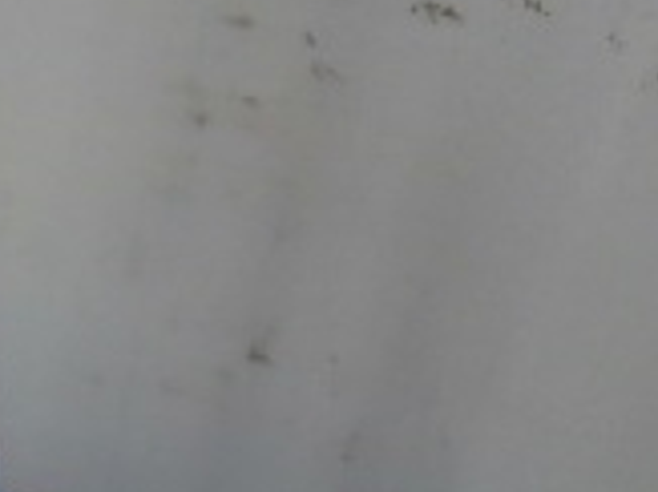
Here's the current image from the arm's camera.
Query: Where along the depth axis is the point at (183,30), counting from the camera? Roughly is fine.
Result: 27 centimeters
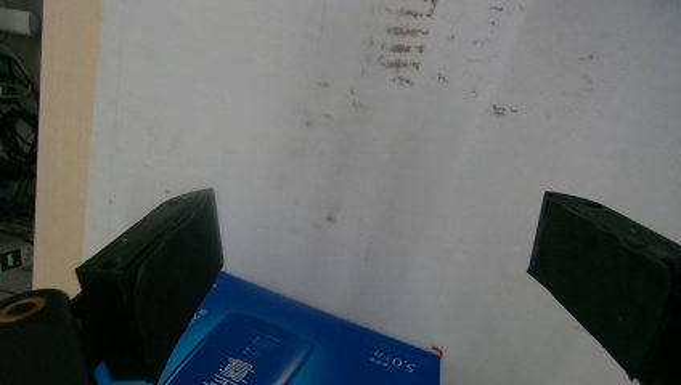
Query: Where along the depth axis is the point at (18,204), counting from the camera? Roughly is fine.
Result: 122 centimeters
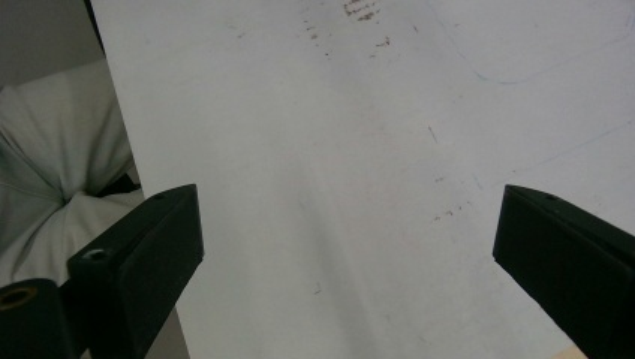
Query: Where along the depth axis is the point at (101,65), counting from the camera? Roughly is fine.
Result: 45 centimeters
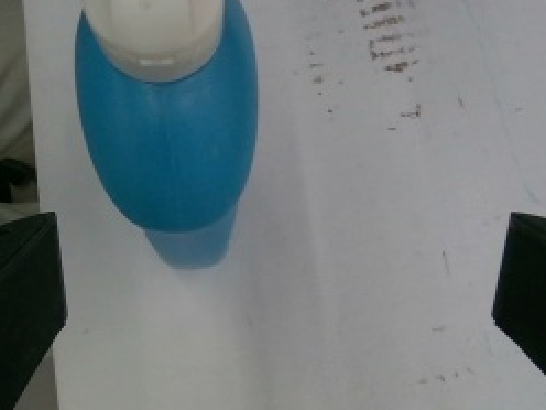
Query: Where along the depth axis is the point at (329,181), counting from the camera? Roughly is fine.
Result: 30 centimeters
